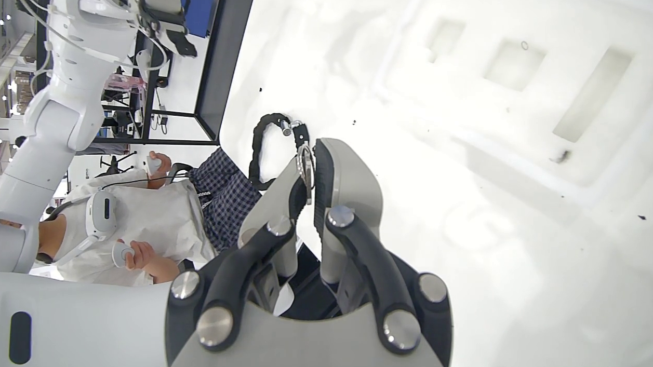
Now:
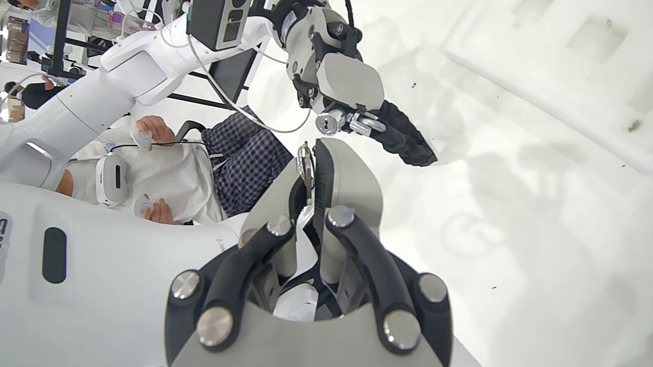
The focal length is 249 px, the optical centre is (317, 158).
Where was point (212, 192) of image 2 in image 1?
[202, 229]
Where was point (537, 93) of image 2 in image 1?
[458, 130]
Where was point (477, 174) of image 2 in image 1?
[419, 211]
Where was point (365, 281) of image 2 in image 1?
on the gripper
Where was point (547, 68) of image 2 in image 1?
[465, 103]
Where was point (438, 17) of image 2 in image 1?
[367, 54]
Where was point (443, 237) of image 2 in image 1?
hidden
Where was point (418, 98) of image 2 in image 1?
[359, 136]
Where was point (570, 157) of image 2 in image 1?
[503, 191]
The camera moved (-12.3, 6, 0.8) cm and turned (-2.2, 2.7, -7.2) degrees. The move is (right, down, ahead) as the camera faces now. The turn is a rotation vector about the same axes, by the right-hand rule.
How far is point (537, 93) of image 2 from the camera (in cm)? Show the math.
Same point in image 1: (458, 130)
Lens distortion: too large to triangulate
Depth by eye ≈ 30.7 cm
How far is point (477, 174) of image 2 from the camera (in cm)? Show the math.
Same point in image 1: (419, 211)
Lens distortion: too large to triangulate
Depth by eye ≈ 37.7 cm
